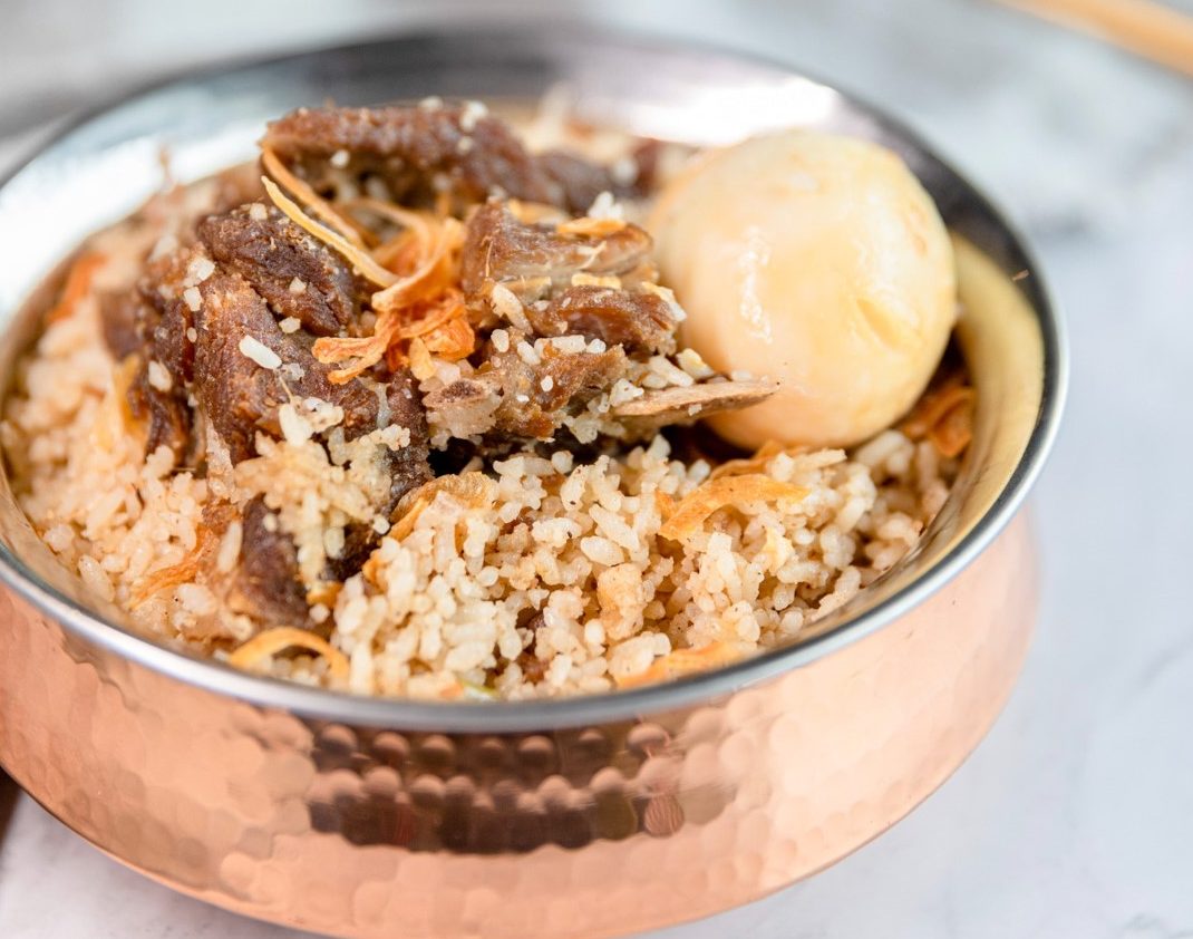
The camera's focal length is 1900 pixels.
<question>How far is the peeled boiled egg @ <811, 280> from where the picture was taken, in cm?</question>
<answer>27.1 centimetres</answer>
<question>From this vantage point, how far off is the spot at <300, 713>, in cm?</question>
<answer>22.5 centimetres</answer>
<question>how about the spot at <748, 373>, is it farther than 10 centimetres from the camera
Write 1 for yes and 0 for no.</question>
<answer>1</answer>
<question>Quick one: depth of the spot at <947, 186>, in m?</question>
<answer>0.313 metres</answer>
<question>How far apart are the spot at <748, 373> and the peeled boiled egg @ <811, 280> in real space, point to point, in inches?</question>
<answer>0.6 inches</answer>
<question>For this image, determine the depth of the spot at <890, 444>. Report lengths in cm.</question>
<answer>28.3 centimetres</answer>
